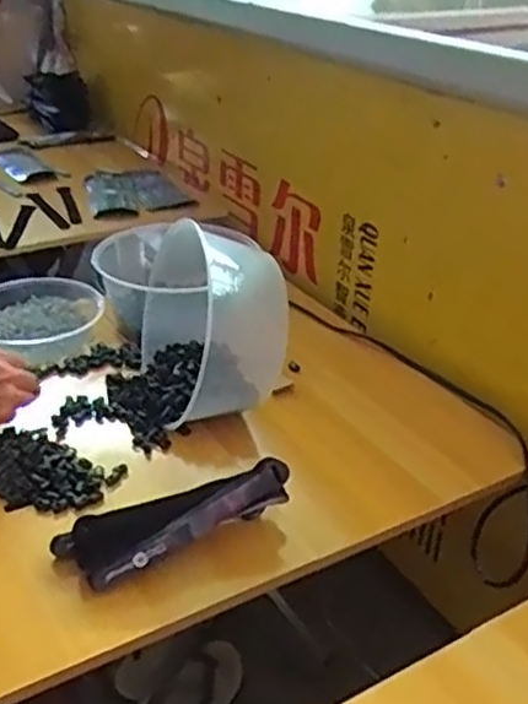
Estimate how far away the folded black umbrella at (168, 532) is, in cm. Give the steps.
Opposite edges: (65, 560), (278, 460)
True size ≈ 21.3 cm
Size in pixels = √((278 − 65)² + (560 − 460)²) = 235 px
Focal length ≈ 770 px
Distance from the camera = focal length × true size / size in pixels = 770 × 21.3 / 235 = 69.8 cm
